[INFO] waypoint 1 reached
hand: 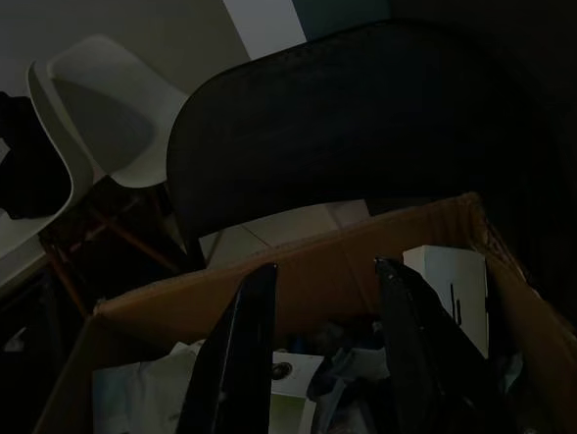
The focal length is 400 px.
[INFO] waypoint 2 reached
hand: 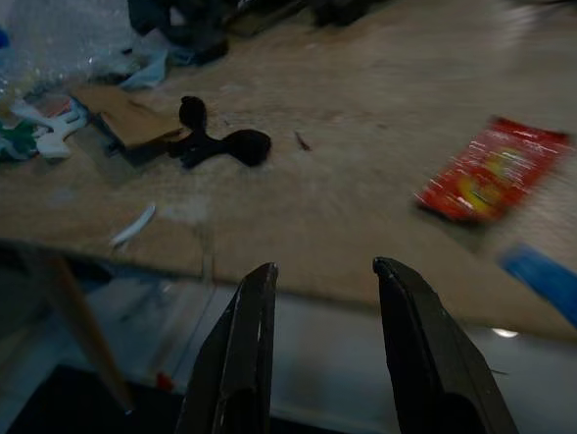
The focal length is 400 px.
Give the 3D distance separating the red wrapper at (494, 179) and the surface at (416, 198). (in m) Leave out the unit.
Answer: 0.039
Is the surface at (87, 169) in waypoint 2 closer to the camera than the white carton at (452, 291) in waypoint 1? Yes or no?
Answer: yes
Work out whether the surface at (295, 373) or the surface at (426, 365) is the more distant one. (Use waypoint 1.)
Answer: surface at (295, 373)
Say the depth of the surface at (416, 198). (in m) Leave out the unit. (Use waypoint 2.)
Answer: 0.204
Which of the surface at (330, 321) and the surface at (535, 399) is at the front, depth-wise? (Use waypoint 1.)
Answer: surface at (535, 399)
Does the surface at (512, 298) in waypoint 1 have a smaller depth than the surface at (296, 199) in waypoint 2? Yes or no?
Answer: no
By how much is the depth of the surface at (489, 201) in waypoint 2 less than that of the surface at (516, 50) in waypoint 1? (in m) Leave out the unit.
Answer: 0.193
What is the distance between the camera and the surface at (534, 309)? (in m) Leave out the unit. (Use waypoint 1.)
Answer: 0.277
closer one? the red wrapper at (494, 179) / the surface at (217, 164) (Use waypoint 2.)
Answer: red wrapper at (494, 179)
